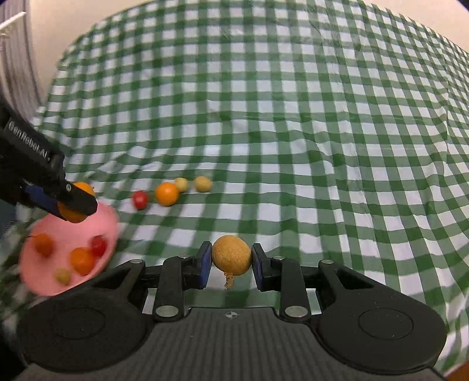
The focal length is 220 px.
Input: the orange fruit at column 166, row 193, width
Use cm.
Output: 3.8 centimeters
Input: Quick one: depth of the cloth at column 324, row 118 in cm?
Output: 42.8 centimeters
